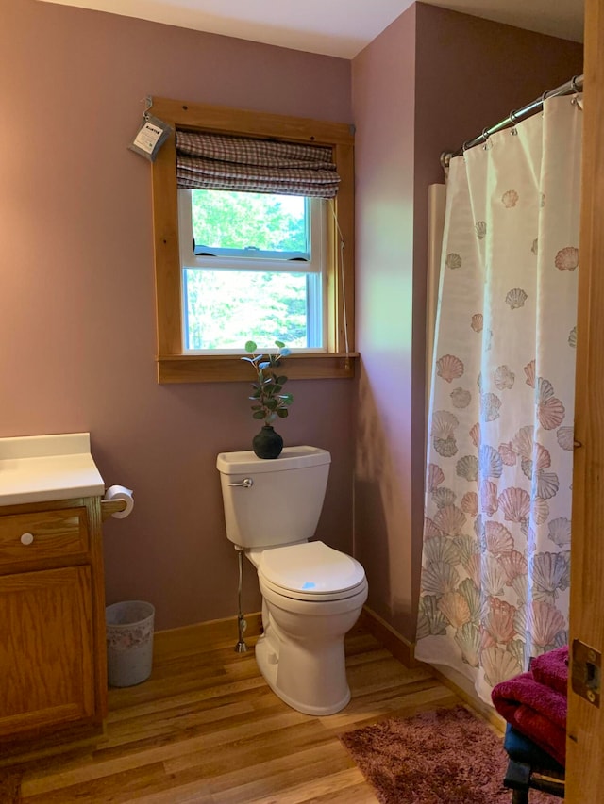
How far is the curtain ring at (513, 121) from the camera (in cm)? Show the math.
Endpoints: (514, 111), (513, 128)
Actual span: about 5.2 cm
Apparent span = sqrt((514 - 513)^2 + (128 - 111)^2) = 17 px
Focal length: about 600 px
Distance = focal length * actual span / apparent span = 600 * 5.2 / 17 = 183.5 cm
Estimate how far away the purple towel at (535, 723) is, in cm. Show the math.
Endpoints: (491, 692), (565, 749)
Actual span: about 17.4 cm
Apparent span = sqrt((565 - 491)^2 + (749 - 692)^2) = 93 px
Distance = focal length * actual span / apparent span = 600 * 17.4 / 93 = 112.3 cm
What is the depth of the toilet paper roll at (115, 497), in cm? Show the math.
Endpoints: (118, 485), (119, 519)
Actual span: about 11.5 cm
Apparent span = sqrt((119 - 118)^2 + (519 - 485)^2) = 34 px
Distance = focal length * actual span / apparent span = 600 * 11.5 / 34 = 202.9 cm
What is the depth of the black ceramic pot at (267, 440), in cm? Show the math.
Endpoints: (267, 424), (267, 459)
Actual span: about 13.9 cm
Apparent span = 459 - 424 = 35 px
Distance = focal length * actual span / apparent span = 600 * 13.9 / 35 = 238.3 cm
